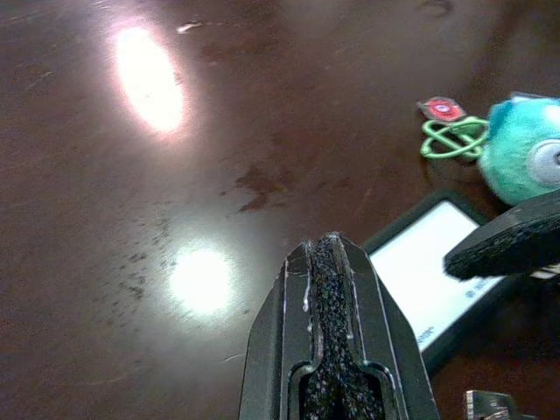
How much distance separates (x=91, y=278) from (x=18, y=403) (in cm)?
5.9

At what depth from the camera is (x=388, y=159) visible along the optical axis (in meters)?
0.237

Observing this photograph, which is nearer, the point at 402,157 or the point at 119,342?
the point at 119,342

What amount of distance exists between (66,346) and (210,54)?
24.8 cm

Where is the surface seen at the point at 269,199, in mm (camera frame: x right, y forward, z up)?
(-9, 219, 6)

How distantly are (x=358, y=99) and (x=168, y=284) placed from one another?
0.192 meters

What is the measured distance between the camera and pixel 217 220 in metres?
0.210

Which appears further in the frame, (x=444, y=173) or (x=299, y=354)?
(x=444, y=173)

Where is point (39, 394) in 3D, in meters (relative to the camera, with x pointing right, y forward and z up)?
(-0.106, 0.154, -0.080)

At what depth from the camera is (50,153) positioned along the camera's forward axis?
0.782 feet

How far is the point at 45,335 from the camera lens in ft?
0.554

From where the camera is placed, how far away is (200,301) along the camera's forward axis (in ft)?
0.589

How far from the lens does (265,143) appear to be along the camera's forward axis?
24.8 centimetres

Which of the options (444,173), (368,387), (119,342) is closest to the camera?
(368,387)

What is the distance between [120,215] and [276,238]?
0.307 feet

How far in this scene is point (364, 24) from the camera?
33.4 cm

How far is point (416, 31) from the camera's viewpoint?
32.8 cm

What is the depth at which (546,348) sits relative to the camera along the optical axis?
0.168 m

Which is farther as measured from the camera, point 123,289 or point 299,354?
point 123,289

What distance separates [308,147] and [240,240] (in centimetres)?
8.4

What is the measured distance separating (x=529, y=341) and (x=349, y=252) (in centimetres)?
13.7

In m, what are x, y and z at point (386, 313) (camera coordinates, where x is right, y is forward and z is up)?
(0.021, 0.073, -0.021)

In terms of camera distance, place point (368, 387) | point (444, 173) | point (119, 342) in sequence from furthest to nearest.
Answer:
point (444, 173) → point (119, 342) → point (368, 387)
